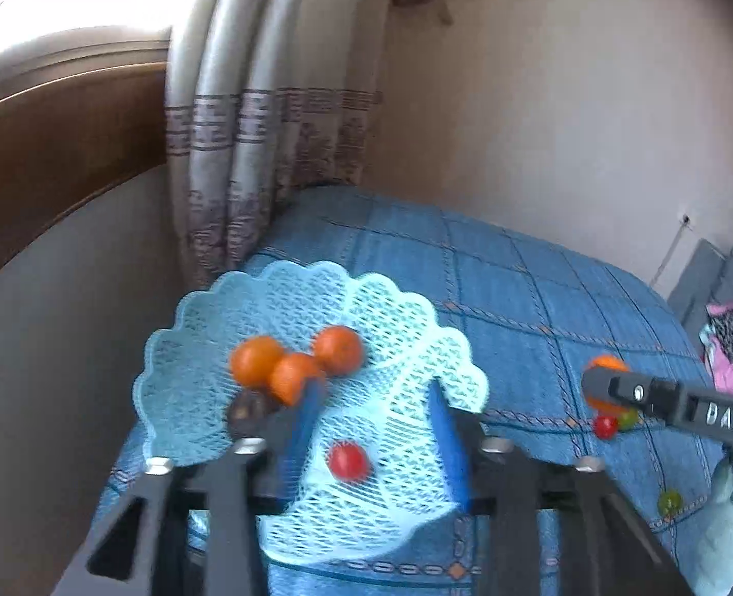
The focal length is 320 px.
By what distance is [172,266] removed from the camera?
323mm

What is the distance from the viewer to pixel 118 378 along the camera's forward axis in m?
0.253

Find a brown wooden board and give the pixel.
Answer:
[54, 139]

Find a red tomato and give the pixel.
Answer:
(347, 460)

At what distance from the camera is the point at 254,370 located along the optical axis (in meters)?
0.200

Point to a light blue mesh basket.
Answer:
(204,361)

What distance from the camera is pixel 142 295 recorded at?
283 millimetres

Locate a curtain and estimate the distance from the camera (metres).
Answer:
(230, 149), 0.242 metres

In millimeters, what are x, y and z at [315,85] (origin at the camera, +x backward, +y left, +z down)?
(-447, 87, -361)

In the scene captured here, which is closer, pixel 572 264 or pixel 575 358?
pixel 575 358

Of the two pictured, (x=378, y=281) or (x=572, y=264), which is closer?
(x=378, y=281)

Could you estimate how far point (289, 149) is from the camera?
40.5 cm

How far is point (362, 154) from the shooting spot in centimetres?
75.2

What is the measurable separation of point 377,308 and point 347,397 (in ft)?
0.250

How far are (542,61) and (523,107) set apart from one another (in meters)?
0.212

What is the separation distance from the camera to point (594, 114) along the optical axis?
81.5 cm

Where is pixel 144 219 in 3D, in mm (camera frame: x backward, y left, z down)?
(-264, 230, -83)

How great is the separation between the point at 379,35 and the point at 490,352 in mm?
712

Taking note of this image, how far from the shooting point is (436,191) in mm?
1130

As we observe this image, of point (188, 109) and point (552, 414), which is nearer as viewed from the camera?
point (188, 109)

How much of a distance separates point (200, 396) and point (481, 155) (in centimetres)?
114.6
